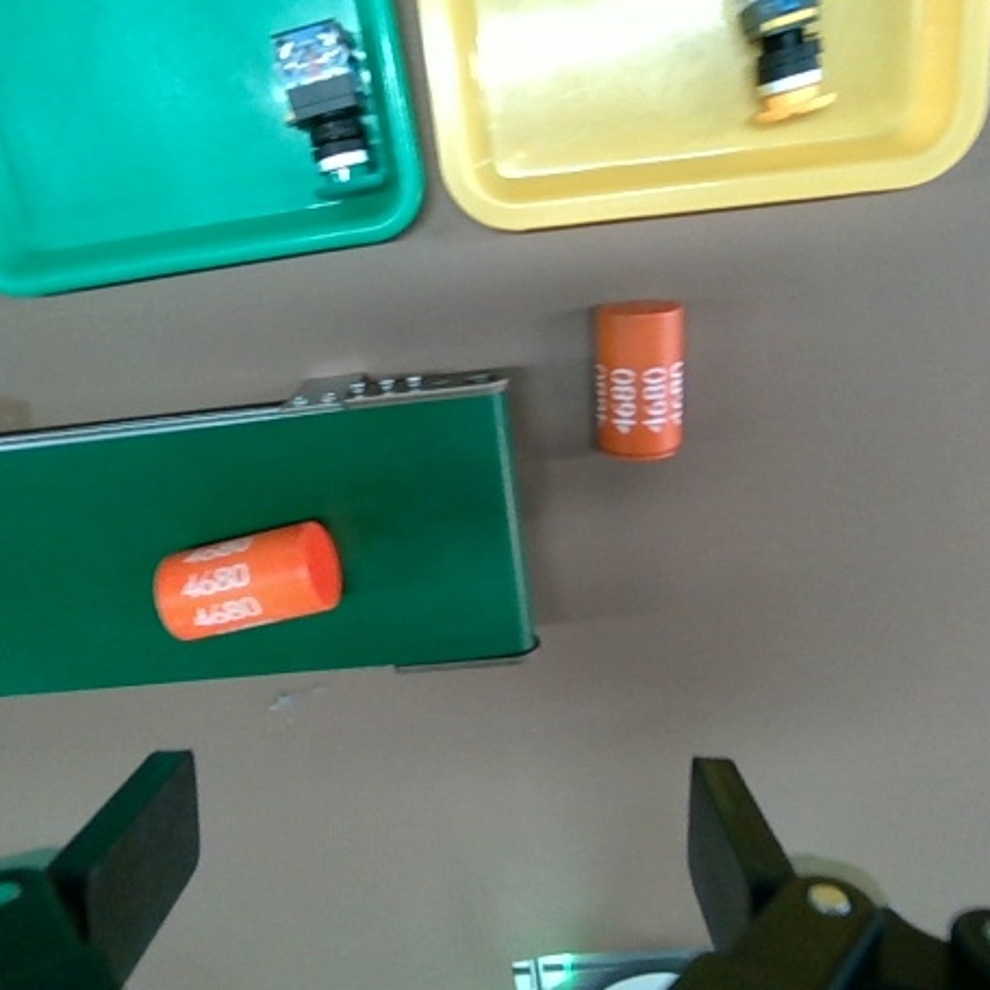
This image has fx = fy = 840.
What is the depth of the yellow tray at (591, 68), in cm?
40.0
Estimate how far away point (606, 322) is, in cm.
44.5
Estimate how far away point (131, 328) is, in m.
0.481
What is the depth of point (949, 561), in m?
0.512
